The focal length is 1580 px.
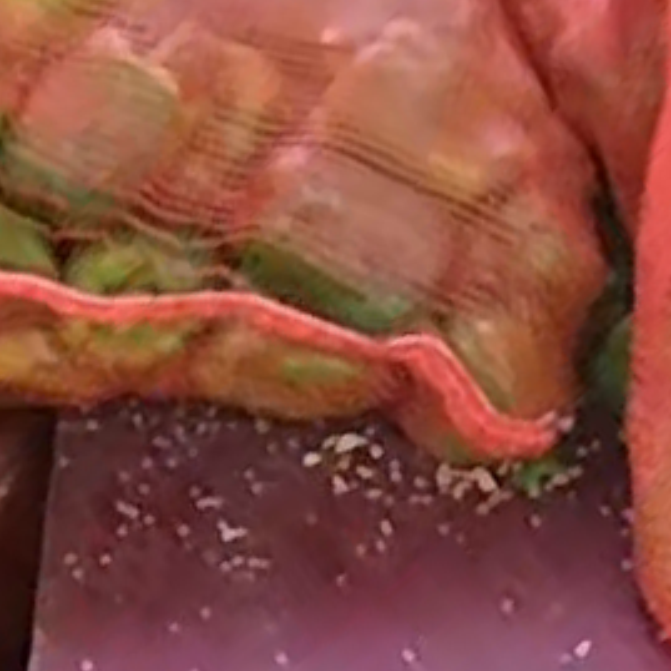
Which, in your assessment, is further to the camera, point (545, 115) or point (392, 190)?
point (545, 115)

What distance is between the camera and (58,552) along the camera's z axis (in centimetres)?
81.8

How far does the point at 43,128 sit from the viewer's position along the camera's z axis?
30.70 inches

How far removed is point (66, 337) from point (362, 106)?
0.653ft

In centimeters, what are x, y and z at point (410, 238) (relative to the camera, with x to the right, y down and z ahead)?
(3.8, -5.0, 81.4)

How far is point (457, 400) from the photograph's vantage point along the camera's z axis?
2.813 ft

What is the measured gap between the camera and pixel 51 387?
88.3 cm

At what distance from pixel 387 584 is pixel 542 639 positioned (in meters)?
0.09

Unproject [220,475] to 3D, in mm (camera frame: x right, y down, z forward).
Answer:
(-64, 79, 887)

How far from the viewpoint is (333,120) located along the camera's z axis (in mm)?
837

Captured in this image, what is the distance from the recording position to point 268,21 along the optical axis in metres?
0.89

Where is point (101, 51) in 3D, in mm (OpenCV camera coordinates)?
(-116, -141, 790)

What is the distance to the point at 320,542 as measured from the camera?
0.83m

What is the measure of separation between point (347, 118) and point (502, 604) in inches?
10.45

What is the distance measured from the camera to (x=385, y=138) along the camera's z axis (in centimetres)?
83.1

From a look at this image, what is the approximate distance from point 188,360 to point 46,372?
0.270 ft

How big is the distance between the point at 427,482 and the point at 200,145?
0.743ft

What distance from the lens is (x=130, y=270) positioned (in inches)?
32.08

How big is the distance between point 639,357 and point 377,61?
0.21 meters

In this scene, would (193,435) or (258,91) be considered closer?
(258,91)

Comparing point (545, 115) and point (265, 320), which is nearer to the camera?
point (265, 320)
